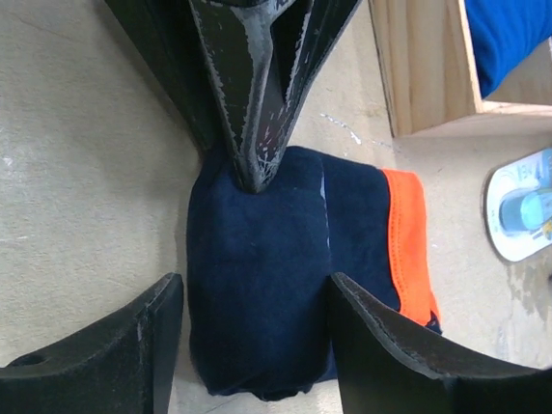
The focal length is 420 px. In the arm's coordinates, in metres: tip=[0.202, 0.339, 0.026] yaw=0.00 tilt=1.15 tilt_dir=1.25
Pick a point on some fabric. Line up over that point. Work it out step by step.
Fabric: at (307, 231)
Where the gripper would land: (255, 281)
Gap right in the image ≈ 0.016 m
Gap up in the image ≈ 0.019 m
Image right, in the arm's axes = (cos(yaw), sin(yaw)) = (cos(0.00), sin(0.00)) = (1.000, 0.000)
Image up, in the arm's axes = (-sin(yaw), cos(yaw)) = (0.000, 1.000)
Move = gap right × image right + gap up × image up = 0.016 × (1.000, 0.000) + 0.019 × (0.000, 1.000) = (0.016, 0.019) m
Target = tip + move = (0.202, 0.339) + (0.016, 0.019) = (0.218, 0.358) m
Length of the move = √(0.016² + 0.019²) = 0.025 m
Lined up before moving (within 0.02 m)? 0.025 ≥ 0.02, so no
